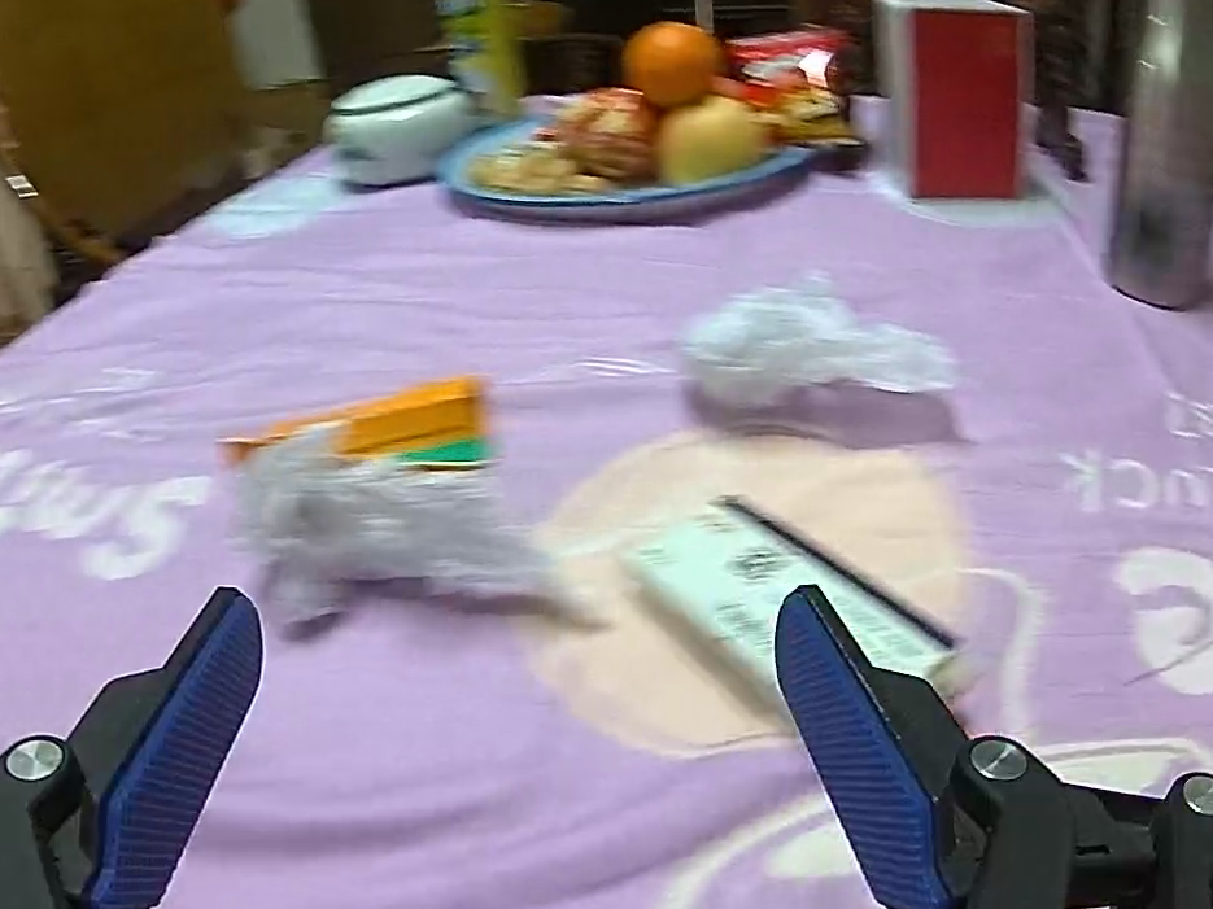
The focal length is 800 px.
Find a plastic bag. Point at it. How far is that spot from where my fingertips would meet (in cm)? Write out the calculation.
Where the fingertips would meet: at (530, 611), depth ≈ 12.9 cm
Plastic bag: at (334, 521), depth ≈ 25.9 cm
Forward = object depth - fingertip depth = 25.9 - 12.9 = 13.0 cm
Right of the fingertips ≈ -6.4 cm
Down from the fingertips ≈ 0.7 cm
Distance = sqrt(forward^2 + right^2 + down^2) = sqrt(13.0^2 + (-6.4)^2 + 0.7^2) = 14.5 cm
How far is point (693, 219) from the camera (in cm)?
53.4
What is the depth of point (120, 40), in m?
2.03
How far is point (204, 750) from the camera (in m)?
0.09
